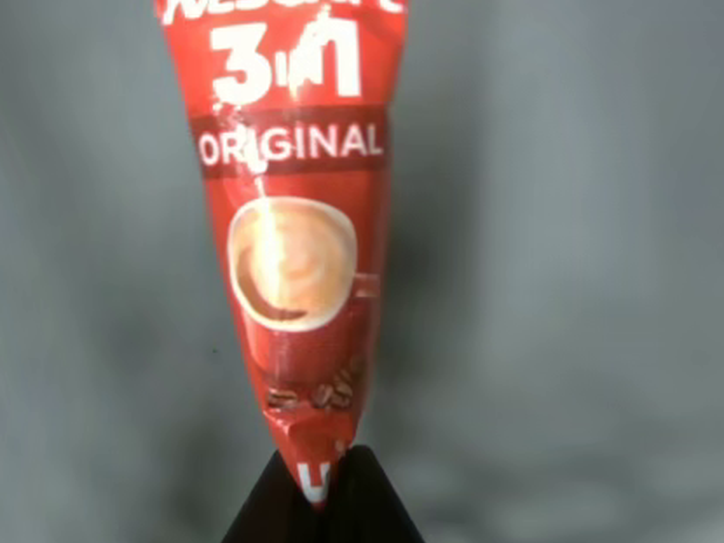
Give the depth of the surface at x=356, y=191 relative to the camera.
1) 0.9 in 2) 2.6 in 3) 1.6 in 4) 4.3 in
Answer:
2
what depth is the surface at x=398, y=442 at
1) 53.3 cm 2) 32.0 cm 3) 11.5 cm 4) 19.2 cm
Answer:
3
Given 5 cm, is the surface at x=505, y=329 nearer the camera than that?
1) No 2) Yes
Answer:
1
